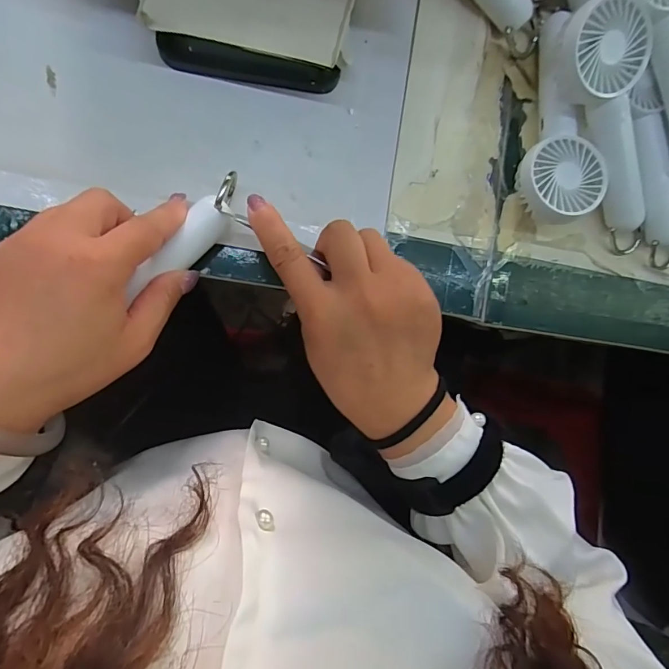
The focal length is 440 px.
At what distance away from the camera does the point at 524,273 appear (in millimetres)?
321

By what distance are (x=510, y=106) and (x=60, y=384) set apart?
0.338 metres

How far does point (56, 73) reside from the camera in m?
0.275

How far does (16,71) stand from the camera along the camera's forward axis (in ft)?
0.888

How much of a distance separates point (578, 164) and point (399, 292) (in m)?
0.169

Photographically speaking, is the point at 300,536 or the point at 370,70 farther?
the point at 370,70

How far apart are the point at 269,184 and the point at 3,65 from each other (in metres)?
0.173

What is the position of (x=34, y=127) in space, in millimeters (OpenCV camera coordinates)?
(-185, -128, 273)

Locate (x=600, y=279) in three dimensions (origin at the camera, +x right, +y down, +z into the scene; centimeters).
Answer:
(20.1, -4.2, 33.0)

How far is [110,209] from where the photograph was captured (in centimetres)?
23.9

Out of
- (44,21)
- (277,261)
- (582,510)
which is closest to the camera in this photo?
(277,261)

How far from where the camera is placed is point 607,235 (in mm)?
326

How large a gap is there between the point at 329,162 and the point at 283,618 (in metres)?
0.263

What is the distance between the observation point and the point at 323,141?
30.0 centimetres

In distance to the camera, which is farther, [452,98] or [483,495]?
[452,98]

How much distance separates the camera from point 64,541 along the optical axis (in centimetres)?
17.4

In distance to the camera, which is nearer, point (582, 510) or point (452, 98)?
point (452, 98)

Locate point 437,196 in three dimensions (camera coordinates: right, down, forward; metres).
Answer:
(0.074, -0.098, 0.311)

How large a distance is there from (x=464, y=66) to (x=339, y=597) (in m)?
0.338

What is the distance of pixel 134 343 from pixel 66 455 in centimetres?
7.6

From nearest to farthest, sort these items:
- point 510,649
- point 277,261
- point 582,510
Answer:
point 510,649 → point 277,261 → point 582,510

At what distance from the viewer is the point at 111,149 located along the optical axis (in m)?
0.285

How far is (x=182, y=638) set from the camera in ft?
0.526
